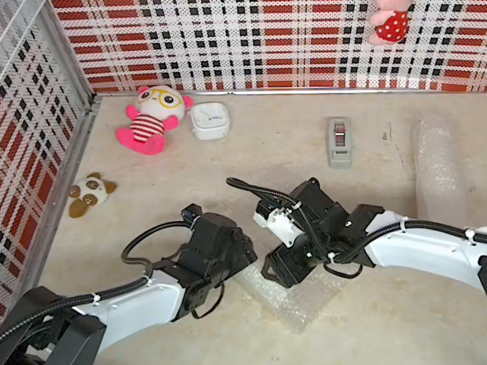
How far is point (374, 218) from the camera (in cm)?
64.7
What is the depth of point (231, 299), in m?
0.883
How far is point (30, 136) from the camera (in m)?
1.027
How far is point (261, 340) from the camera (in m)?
0.848
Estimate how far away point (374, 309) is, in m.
0.879
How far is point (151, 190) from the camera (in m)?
1.057
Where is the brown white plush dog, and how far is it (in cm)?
(92, 190), 101.4 cm
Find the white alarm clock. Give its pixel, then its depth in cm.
(210, 120), 114.2 cm
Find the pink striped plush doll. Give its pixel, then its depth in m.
(157, 110), 1.118 m
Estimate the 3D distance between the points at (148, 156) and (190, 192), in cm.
14.2
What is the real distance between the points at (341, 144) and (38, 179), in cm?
69.4
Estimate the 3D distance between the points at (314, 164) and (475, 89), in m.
0.512
